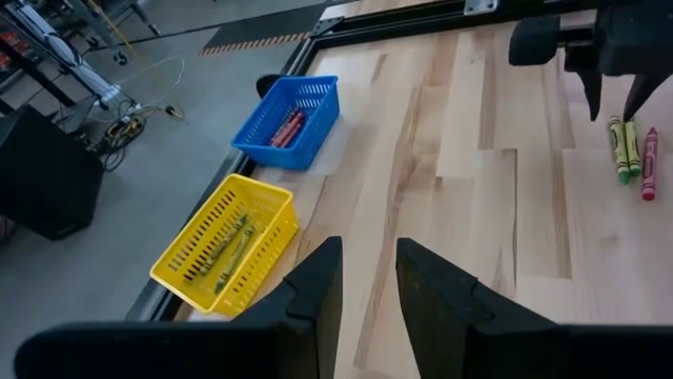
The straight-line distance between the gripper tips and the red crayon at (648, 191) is 0.339 meters.
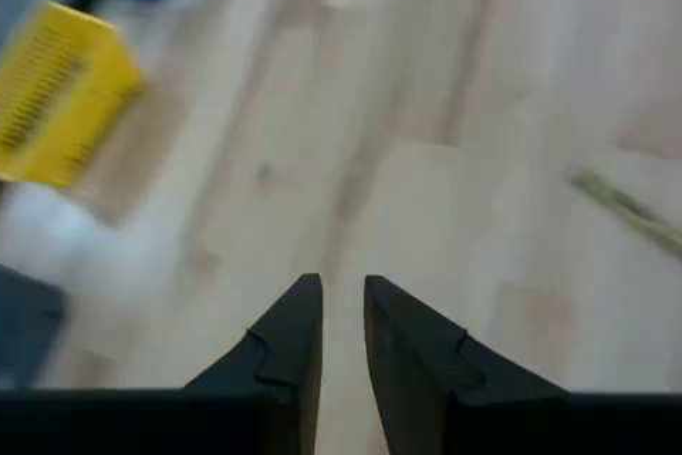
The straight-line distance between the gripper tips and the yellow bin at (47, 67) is 0.444 meters.
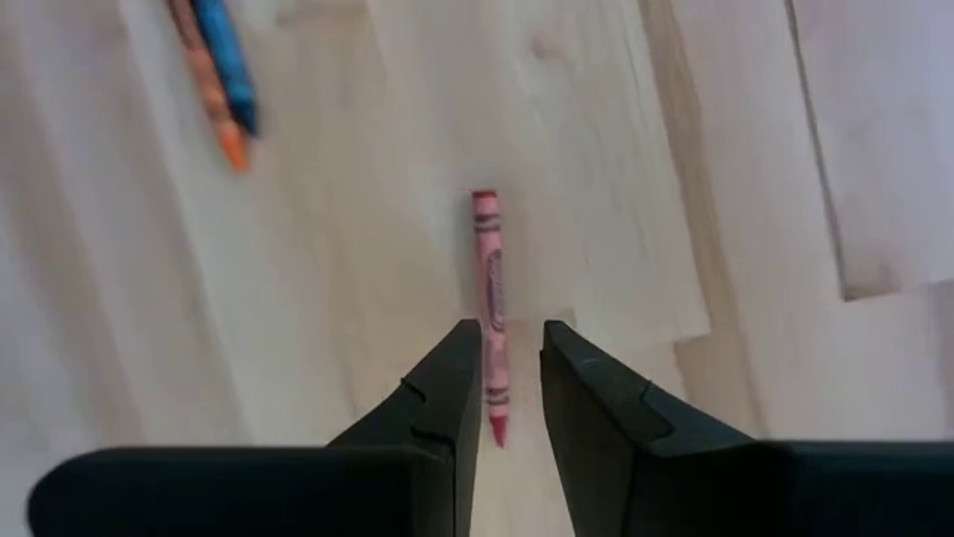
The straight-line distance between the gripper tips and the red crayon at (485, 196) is 0.070 meters.
